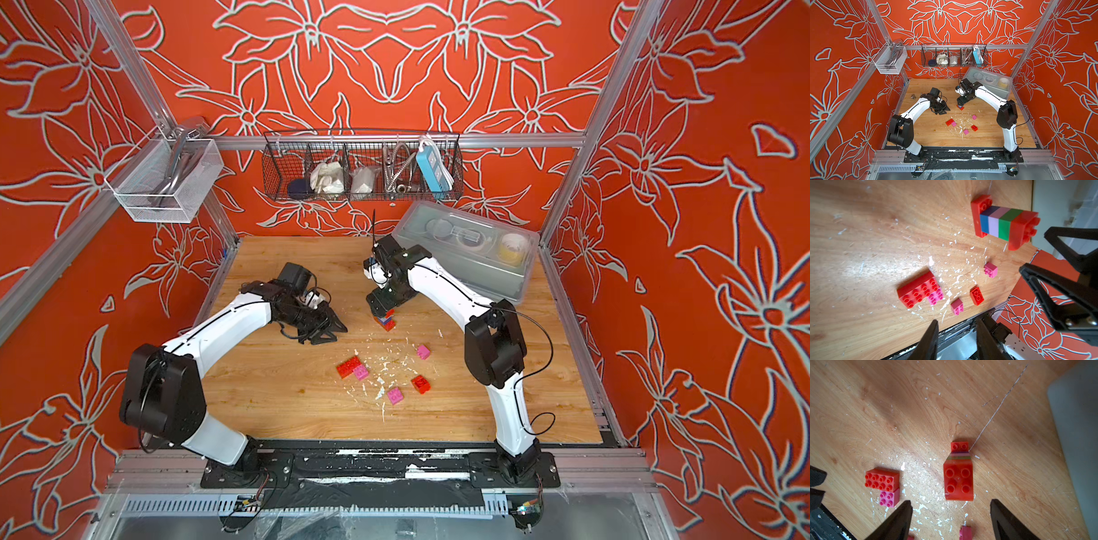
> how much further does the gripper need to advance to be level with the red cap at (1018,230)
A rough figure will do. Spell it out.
Seventy-seven millimetres.
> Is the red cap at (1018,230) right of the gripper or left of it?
Right.
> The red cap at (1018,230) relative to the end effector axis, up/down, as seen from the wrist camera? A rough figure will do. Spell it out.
Sixty-nine millimetres up.
